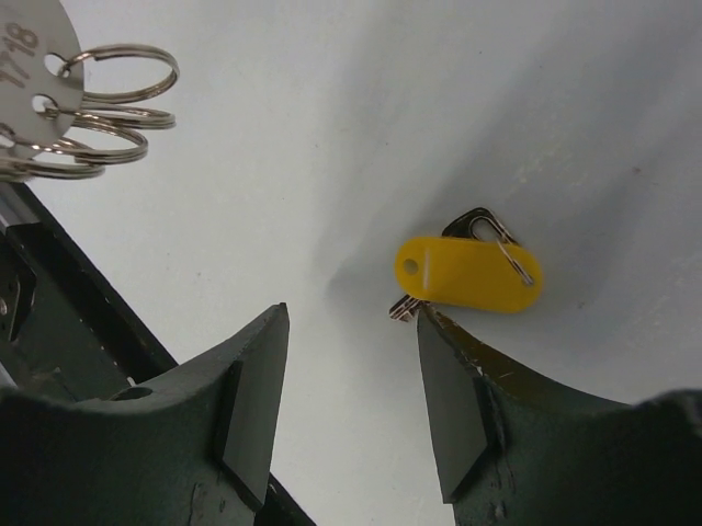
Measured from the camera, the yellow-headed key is 5 in away.
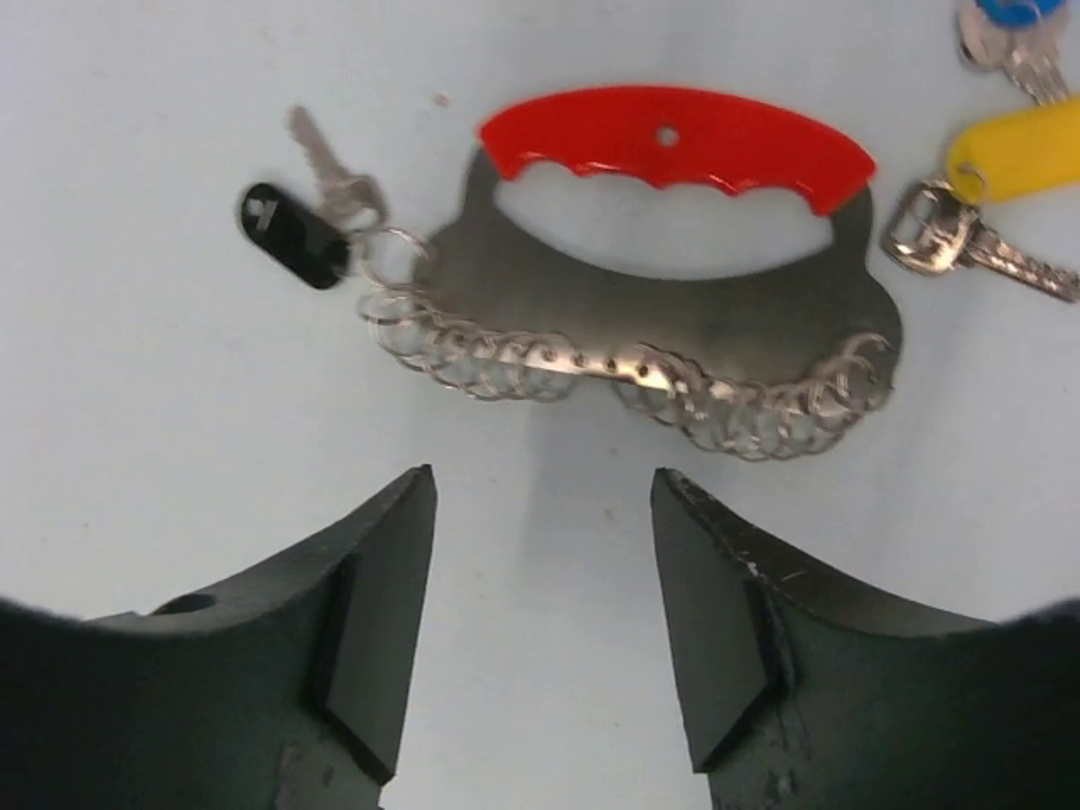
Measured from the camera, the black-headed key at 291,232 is 9 in away.
